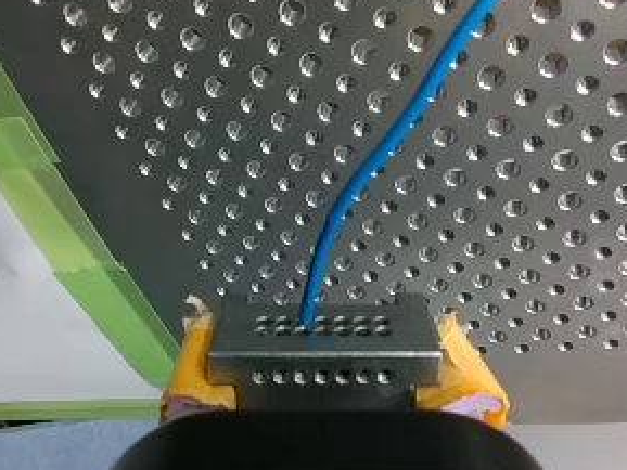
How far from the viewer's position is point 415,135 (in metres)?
0.252

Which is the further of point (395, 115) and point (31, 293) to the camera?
point (31, 293)

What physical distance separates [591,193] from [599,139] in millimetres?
25

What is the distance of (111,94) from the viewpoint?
267 mm

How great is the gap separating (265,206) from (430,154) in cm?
7.9

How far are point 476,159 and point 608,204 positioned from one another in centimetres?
5.5

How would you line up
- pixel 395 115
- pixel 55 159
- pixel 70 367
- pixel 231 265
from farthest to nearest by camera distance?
pixel 70 367 > pixel 231 265 > pixel 55 159 > pixel 395 115

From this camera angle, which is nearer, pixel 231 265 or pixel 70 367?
pixel 231 265

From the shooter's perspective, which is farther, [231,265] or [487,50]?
[231,265]

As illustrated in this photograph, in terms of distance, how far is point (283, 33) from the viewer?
0.766ft

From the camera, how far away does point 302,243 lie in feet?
0.997

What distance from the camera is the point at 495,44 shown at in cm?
22.1

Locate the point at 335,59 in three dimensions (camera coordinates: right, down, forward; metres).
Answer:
(0.008, -0.063, 0.237)

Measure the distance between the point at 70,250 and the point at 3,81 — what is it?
9.9 cm

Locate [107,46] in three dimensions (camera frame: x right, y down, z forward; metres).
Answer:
(-0.079, -0.072, 0.252)

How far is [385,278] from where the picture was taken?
0.309 metres

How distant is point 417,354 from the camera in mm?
112

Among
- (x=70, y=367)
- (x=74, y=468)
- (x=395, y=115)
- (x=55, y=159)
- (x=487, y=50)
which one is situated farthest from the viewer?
(x=74, y=468)

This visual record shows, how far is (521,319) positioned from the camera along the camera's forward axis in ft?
1.025

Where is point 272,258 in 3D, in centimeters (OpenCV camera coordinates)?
(-2.0, 1.2, 31.6)

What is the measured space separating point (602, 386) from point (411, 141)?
0.176 m

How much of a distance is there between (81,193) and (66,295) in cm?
8.8

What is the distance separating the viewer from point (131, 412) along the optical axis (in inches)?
18.33
